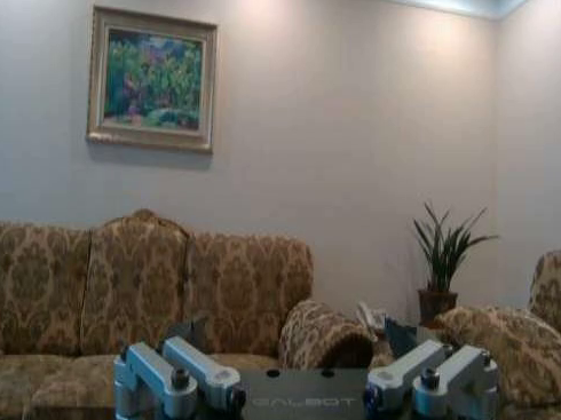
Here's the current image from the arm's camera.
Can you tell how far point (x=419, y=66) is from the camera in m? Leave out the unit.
2.79
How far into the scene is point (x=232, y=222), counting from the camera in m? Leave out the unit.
2.46
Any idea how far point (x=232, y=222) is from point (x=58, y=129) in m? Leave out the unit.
1.16
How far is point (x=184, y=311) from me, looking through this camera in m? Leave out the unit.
2.06
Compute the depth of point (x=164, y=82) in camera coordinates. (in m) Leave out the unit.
2.40
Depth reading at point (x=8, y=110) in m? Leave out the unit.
2.21
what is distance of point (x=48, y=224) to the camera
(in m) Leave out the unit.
2.04
